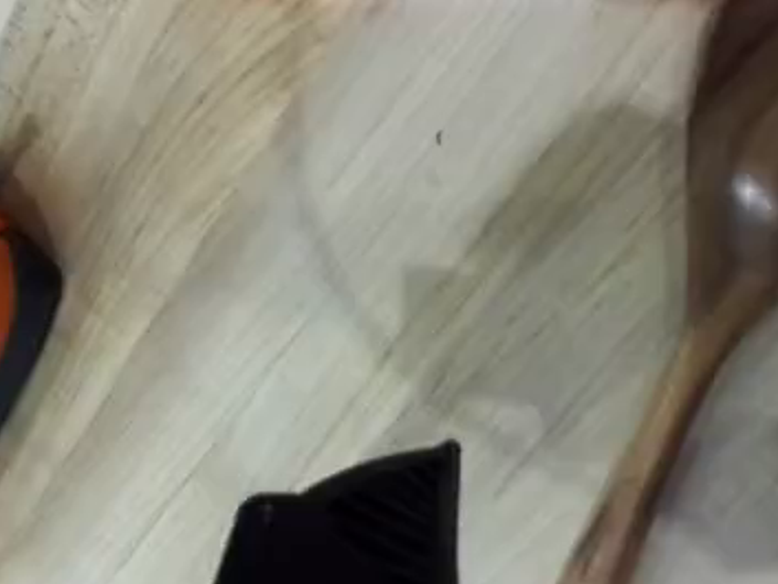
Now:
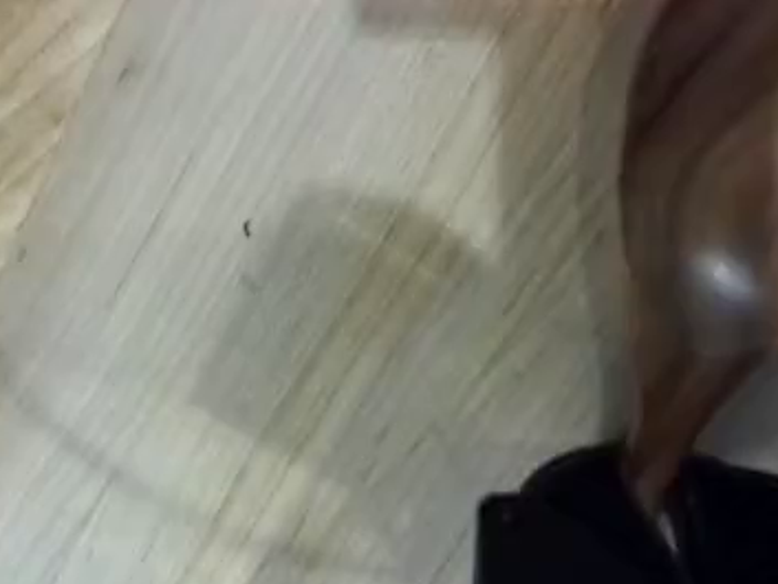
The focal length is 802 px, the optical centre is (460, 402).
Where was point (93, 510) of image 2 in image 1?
[291, 344]
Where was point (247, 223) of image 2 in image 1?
[440, 134]
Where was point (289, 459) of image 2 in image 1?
[439, 328]
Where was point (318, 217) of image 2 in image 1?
[493, 134]
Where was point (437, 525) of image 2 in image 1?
[545, 401]
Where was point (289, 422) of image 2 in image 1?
[445, 296]
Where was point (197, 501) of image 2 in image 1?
[366, 350]
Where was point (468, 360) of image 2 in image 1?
[591, 265]
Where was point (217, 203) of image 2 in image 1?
[420, 116]
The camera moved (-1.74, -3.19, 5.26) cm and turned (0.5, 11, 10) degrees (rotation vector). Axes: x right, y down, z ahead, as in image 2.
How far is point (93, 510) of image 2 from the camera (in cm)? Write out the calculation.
Match in image 1: (291, 344)
Lens distortion: small
Without the rotation = (291, 344) rotated by (-0.5, -11, -10) degrees = (115, 394)
Disparity in y = 394 - 510 = -116 px
Pixels from centre = 394 - 402 = -8 px
Depth = (focal length × move down - pixels from centre × move ahead) / disparity = (802 × (-3.19) - (-8) × 5.26) / (-116) = (-2558.38 - (-42.08)) / (-116) = -2516.3 / (-116) = 21.7 cm
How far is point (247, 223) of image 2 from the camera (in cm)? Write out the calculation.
Match in image 1: (440, 134)
Lens distortion: small
Without the rotation = (440, 134) rotated by (-0.5, -11, -10) degrees = (237, 155)
Disparity in y = 155 - 223 = -68 px
Pixels from centre = 155 - 402 = -247 px
Depth = (focal length × move down - pixels from centre × move ahead) / disparity = (802 × (-3.19) - (-247) × 5.26) / (-68) = (-2558.38 - (-1299.22)) / (-68) = -1259.16 / (-68) = 18.5 cm
